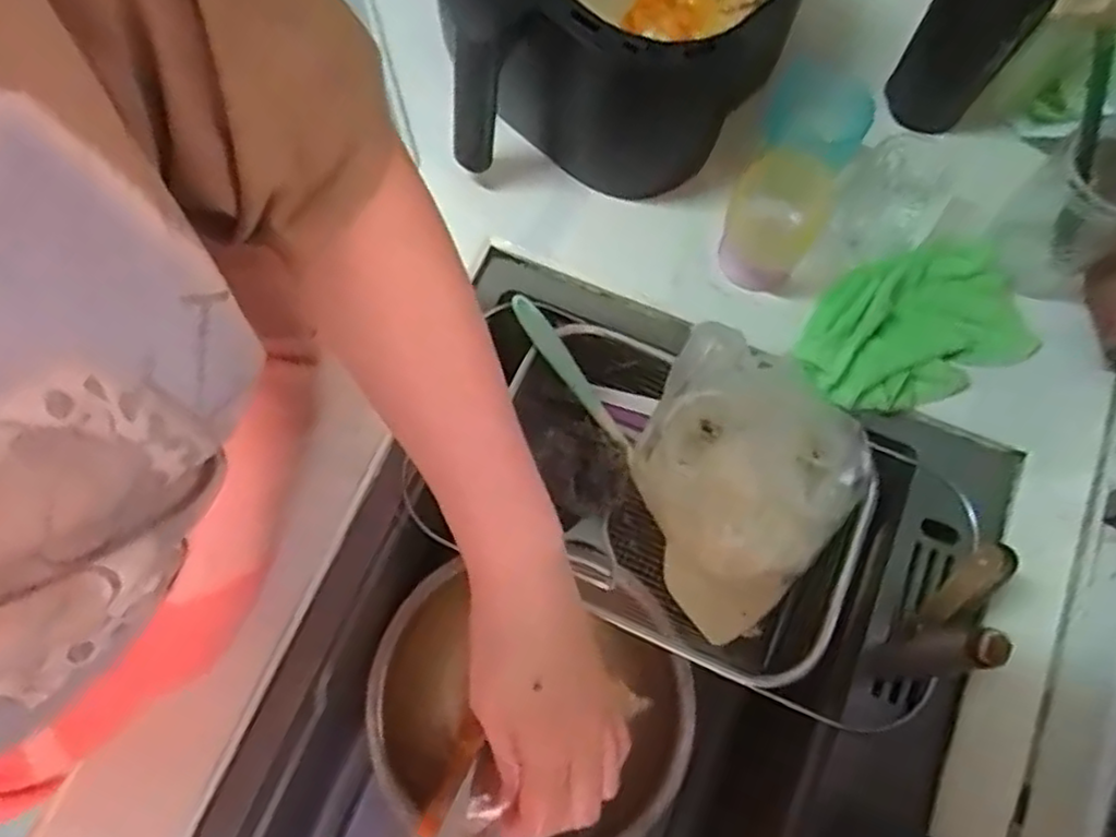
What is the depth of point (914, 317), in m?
0.56
